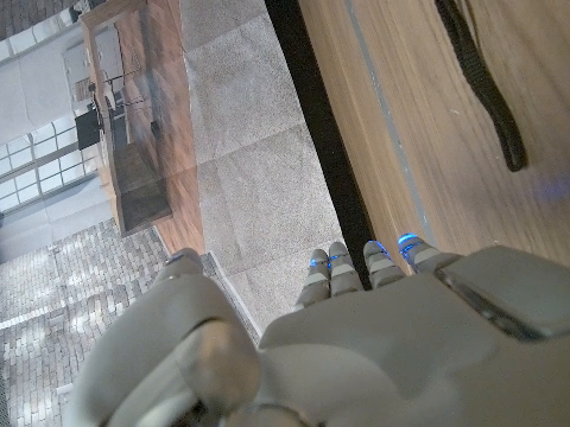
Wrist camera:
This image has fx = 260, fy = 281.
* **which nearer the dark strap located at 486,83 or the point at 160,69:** dark strap located at 486,83
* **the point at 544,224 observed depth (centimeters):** 13.7
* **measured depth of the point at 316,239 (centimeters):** 48.7
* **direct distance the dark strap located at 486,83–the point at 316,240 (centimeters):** 36.2
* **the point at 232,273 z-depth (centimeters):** 50.0
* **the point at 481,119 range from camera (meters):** 0.161
